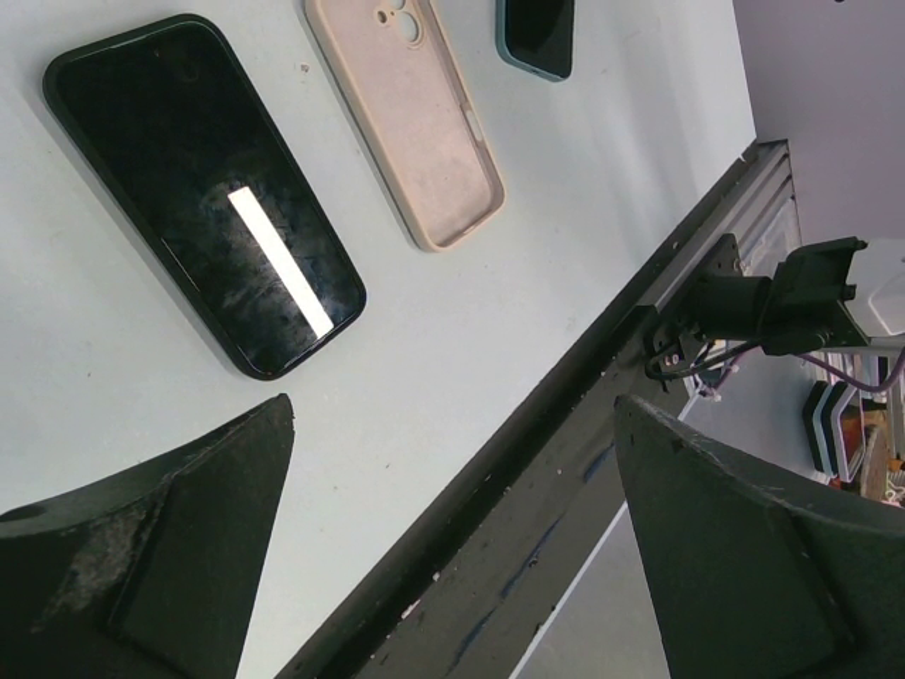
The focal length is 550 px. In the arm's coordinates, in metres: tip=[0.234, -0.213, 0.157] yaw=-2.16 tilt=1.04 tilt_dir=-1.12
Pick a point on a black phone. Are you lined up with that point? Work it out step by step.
Black phone: pixel (159, 105)
Spot straight below the gripper: (255, 372)
Offset right in the image ~ -0.039 m
Offset up in the image ~ 0.111 m
Image right, in the arm's axes = (cos(yaw), sin(yaw)) = (cos(-2.16), sin(-2.16)) = (-0.556, -0.831)
Image up, in the arm's axes = (-sin(yaw), cos(yaw)) = (0.831, -0.556)
Move = offset right * image right + offset up * image up = -0.039 * (-0.556, -0.831) + 0.111 * (0.831, -0.556) = (0.114, -0.029) m
Target = tip + move = (0.234, -0.213) + (0.114, -0.029) = (0.348, -0.242) m
Length of the move = sqrt(0.114**2 + (-0.029)**2) = 0.118 m
Lined up (within 0.02 m)? 0.118 >= 0.02, so no
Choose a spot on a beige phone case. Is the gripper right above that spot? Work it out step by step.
Beige phone case: pixel (393, 70)
Spot straight below the gripper: (255, 372)
Offset right in the image ~ 0.081 m
Offset up in the image ~ 0.162 m
Image right, in the arm's axes = (cos(yaw), sin(yaw)) = (cos(-2.16), sin(-2.16)) = (-0.556, -0.831)
Image up, in the arm's axes = (-sin(yaw), cos(yaw)) = (0.831, -0.556)
Move = offset right * image right + offset up * image up = 0.081 * (-0.556, -0.831) + 0.162 * (0.831, -0.556) = (0.090, -0.157) m
Target = tip + move = (0.234, -0.213) + (0.090, -0.157) = (0.324, -0.370) m
Length of the move = sqrt(0.090**2 + (-0.157)**2) = 0.181 m
Lined up (within 0.02 m)? 0.181 >= 0.02, so no
